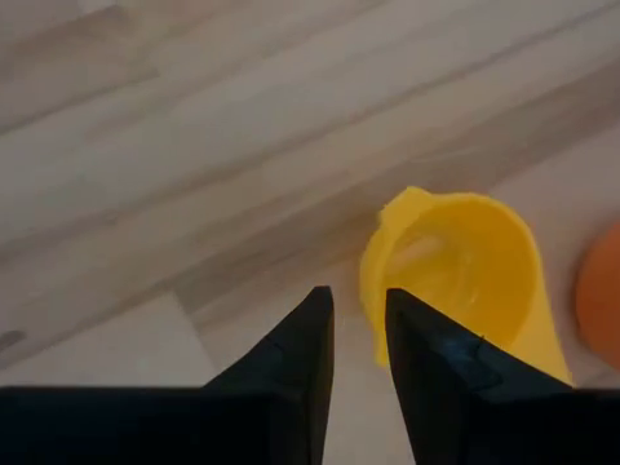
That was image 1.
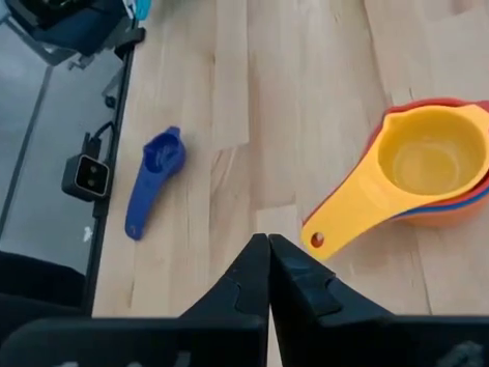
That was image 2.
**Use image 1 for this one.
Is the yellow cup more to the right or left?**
Right

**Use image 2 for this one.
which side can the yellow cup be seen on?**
Right

